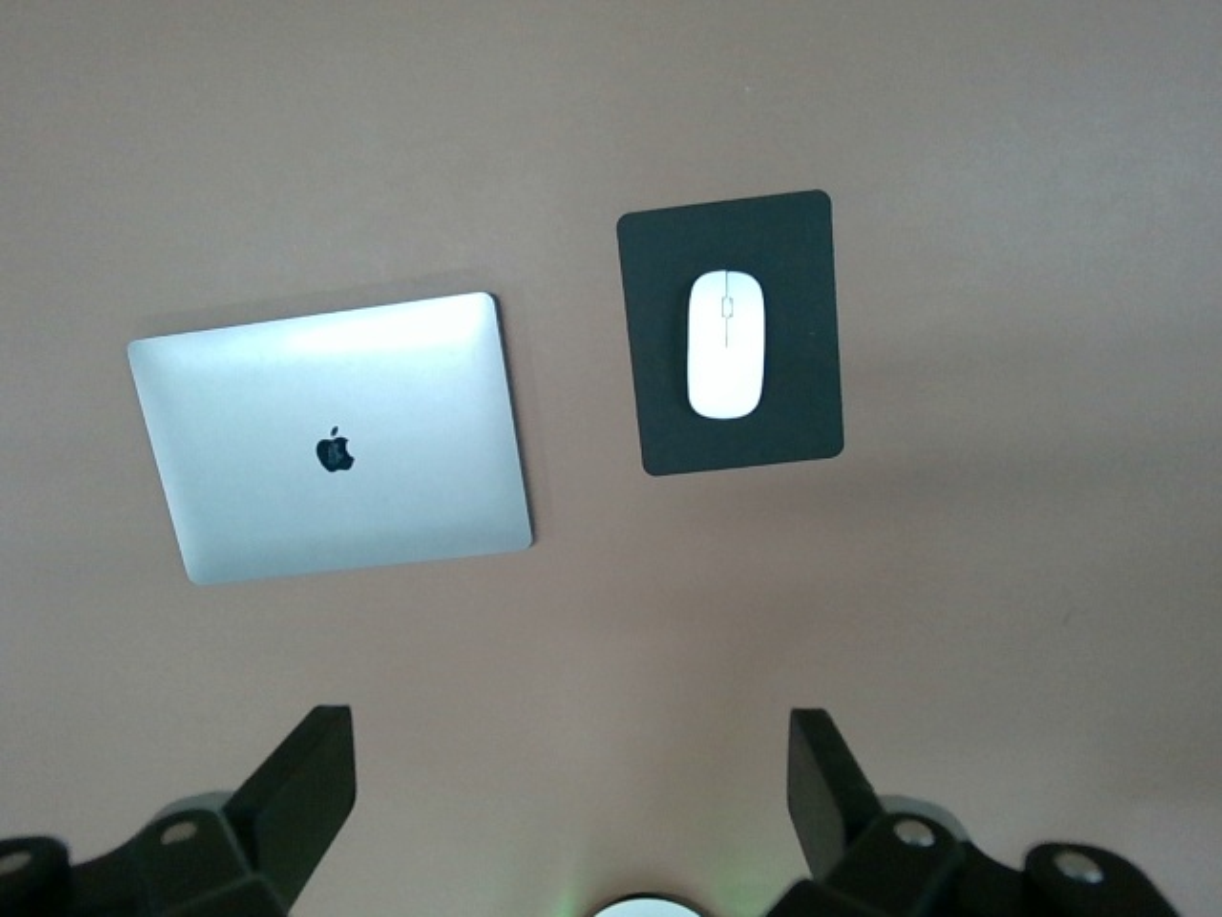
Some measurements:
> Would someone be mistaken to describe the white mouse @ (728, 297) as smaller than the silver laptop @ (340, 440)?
no
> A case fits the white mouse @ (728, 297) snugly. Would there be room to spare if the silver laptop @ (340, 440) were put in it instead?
no
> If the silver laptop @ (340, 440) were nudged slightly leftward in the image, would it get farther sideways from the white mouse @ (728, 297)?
yes
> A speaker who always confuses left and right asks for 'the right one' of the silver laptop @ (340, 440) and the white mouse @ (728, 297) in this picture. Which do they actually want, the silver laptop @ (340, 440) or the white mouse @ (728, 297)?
the silver laptop
